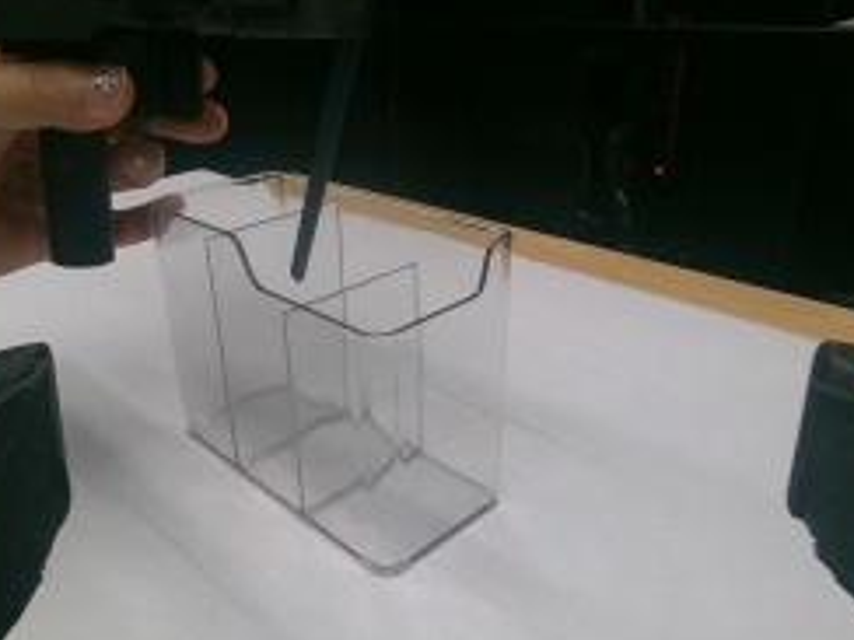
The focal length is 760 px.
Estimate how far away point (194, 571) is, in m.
0.250
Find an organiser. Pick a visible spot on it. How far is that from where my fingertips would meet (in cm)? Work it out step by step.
Where the fingertips would meet: pixel (415, 362), depth ≈ 11.2 cm
Organiser: pixel (351, 372), depth ≈ 21.7 cm
Ahead = object depth - fingertip depth = 21.7 - 11.2 = 10.5 cm
Right of the fingertips ≈ -1.0 cm
Down from the fingertips ≈ 0.9 cm
Total distance = √(ahead² + right² + down²) = √(10.5² + (-1.0)² + 0.9²) = 10.6 cm
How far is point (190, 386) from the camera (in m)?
0.307
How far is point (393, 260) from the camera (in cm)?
28.1
